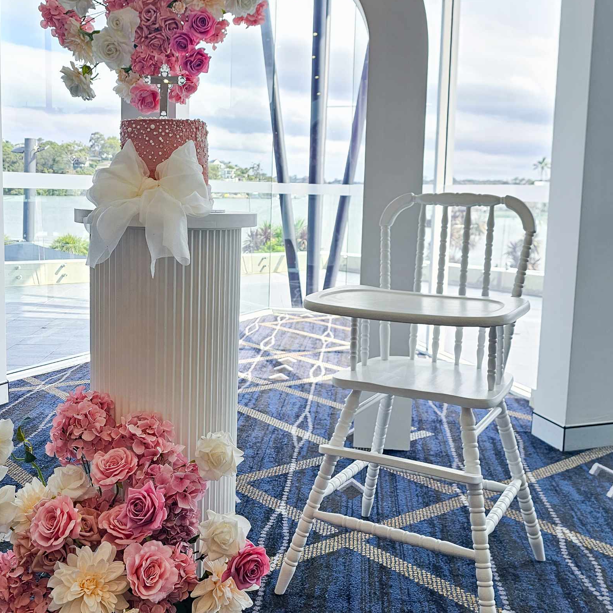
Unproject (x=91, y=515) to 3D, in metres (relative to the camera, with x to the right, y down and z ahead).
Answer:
(-0.47, 0.46, 1.30)

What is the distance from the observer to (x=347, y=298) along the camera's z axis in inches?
58.9

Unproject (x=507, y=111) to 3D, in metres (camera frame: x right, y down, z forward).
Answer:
(1.14, -1.11, 3.34)

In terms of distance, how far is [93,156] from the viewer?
3263 mm

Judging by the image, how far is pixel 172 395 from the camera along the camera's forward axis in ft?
4.61

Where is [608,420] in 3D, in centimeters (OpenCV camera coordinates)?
(124, 47, 251)

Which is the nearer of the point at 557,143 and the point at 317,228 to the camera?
the point at 557,143

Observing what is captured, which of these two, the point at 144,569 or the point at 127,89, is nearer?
the point at 144,569

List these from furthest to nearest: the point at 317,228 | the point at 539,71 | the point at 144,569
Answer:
the point at 317,228 → the point at 539,71 → the point at 144,569

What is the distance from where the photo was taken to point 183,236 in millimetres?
1254

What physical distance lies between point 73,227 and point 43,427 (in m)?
1.29

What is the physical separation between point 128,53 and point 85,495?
101 centimetres

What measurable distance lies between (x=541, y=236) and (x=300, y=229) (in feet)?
7.40

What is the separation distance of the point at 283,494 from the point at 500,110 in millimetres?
2530

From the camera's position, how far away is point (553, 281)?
8.12 ft

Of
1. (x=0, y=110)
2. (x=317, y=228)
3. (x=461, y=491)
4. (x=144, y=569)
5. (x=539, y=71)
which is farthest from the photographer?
(x=317, y=228)

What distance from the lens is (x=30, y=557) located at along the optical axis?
1.27 m

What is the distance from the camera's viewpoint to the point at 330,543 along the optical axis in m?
1.78

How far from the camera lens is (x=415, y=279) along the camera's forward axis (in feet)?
6.25

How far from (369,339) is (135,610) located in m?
1.44

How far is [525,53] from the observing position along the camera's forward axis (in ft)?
10.5

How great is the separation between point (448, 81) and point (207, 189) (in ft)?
9.46

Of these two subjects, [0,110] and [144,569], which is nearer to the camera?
[144,569]
